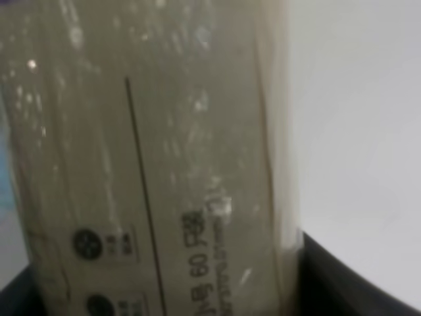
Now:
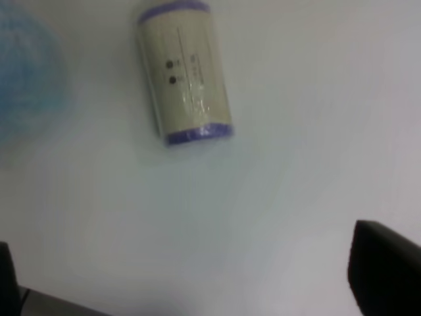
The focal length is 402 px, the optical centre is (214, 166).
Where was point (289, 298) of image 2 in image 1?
out of view
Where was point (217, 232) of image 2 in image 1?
out of view
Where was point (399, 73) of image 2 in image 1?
out of view
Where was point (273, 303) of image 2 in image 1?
out of view
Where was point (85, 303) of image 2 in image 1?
out of view
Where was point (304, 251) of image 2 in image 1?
out of view
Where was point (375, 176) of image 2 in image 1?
out of view
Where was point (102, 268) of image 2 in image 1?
out of view
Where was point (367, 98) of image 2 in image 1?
out of view
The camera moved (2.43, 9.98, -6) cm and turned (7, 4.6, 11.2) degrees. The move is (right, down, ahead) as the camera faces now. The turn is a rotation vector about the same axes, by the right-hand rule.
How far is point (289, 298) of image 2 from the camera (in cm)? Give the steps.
Same point in image 1: out of view, so can't triangulate
Depth ~ 38.4 cm
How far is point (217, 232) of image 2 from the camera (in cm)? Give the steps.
Same point in image 1: out of view, so can't triangulate
Depth ~ 37.7 cm
